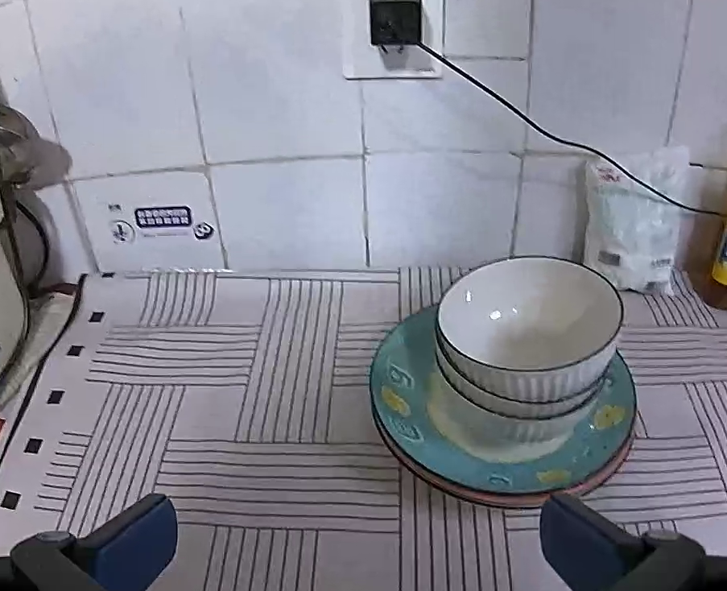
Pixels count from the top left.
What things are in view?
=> Bowls, plates, patterned table cover, plug with cable, plastic packet, tiled wall, gripper fingers
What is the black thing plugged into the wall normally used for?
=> Supplying power to a device
Pick the farther one: the spot at 274,370 or the spot at 198,245. Use a full sentence.
=> Between the spot at 274,370 and the spot at 198,245, the one lying at greater depth is the spot at 198,245.
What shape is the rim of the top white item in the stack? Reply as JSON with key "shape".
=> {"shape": "round"}
